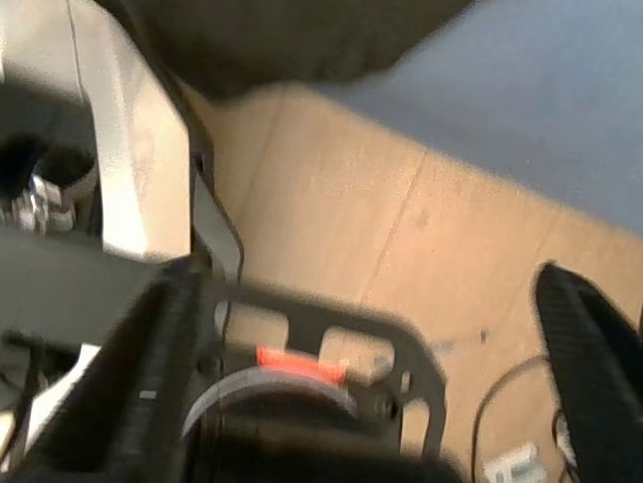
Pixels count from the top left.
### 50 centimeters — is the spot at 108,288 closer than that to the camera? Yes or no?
Yes.

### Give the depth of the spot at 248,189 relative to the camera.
That's 98.8 centimeters.

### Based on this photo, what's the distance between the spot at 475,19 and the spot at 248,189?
Straight line: 71.8 centimeters.

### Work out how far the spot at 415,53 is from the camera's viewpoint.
Close to 31.9 centimeters.

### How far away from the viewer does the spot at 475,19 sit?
Looks like 29.3 centimeters.

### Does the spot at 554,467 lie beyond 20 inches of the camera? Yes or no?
Yes.

